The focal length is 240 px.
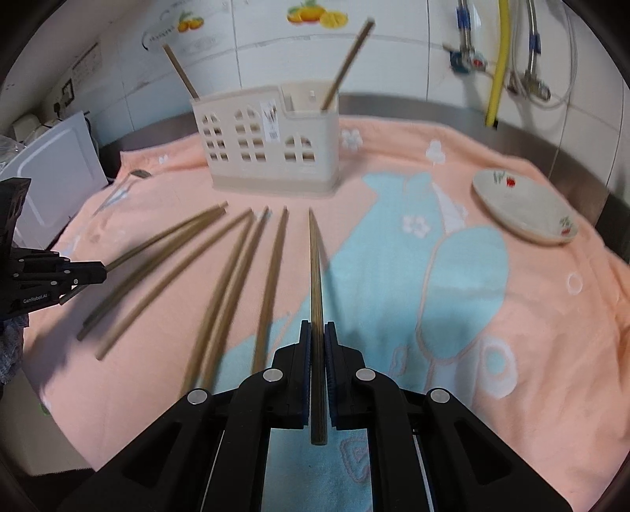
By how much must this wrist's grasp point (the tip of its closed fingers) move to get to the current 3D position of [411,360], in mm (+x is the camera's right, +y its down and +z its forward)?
(65, 26, 17)

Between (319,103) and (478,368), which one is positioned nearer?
(478,368)

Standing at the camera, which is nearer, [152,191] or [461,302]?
[461,302]

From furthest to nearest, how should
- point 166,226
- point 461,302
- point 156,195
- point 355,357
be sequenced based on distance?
point 156,195, point 166,226, point 461,302, point 355,357

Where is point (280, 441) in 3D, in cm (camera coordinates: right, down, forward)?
(-2.0, 10.3, 11.6)

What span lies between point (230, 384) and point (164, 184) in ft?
1.314

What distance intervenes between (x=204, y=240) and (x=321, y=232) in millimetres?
129

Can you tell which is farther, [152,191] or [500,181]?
[152,191]

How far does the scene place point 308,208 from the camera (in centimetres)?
27.9

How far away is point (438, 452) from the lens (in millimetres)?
44

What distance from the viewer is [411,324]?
6.50 inches

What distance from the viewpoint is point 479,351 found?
0.461 ft

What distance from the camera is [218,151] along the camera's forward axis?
0.946ft

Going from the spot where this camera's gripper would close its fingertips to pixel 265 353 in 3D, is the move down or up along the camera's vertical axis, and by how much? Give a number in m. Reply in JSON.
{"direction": "down", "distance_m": 0.023}

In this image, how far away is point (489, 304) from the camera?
0.545 ft

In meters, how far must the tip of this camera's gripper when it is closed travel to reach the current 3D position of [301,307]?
0.056

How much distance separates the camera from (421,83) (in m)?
0.289

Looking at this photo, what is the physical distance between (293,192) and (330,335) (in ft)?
0.763

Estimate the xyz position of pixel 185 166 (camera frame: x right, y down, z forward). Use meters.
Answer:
(-0.260, -0.205, 0.409)

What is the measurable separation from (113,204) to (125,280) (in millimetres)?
260

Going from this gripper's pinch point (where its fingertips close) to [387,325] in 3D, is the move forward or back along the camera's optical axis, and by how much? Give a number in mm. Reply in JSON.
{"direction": "forward", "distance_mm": 38}

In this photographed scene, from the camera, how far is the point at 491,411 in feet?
0.350

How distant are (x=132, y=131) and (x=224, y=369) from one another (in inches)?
25.27

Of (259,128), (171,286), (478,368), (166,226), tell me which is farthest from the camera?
(166,226)

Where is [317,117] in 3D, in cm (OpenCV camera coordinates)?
(0.4, -15.9, 22.2)

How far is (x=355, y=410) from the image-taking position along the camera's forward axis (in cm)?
6.2

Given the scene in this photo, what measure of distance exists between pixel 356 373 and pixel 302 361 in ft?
0.070
